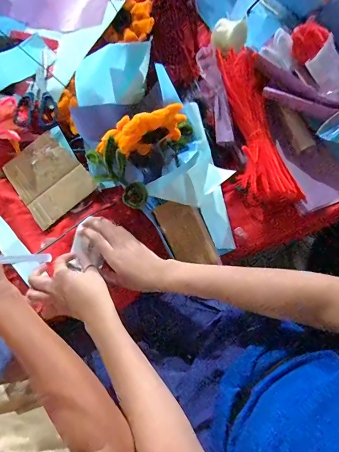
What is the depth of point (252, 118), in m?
0.516
